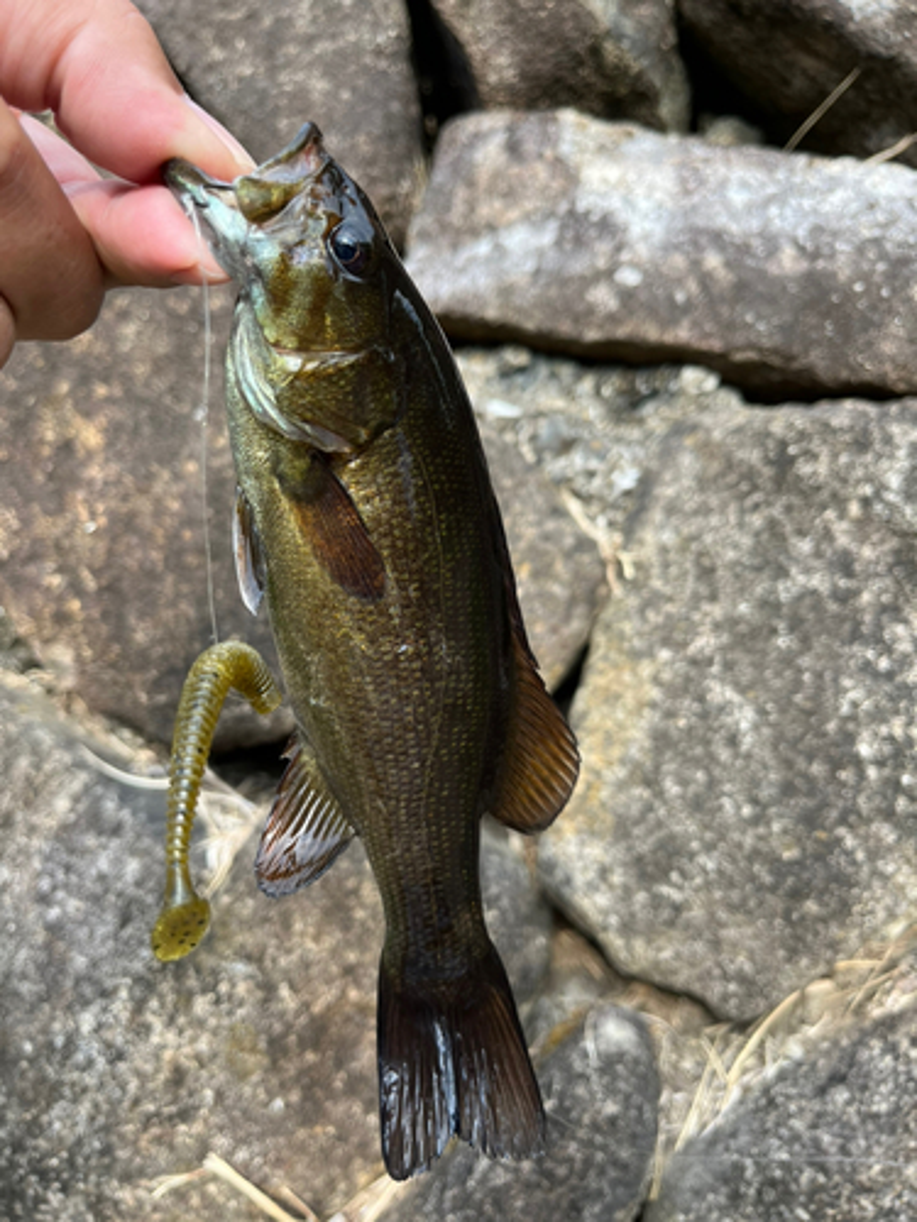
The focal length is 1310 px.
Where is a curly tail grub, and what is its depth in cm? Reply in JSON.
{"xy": [189, 775], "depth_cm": 25.7}
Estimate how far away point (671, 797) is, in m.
0.36
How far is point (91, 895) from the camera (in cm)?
33.8
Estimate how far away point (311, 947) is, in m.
0.35
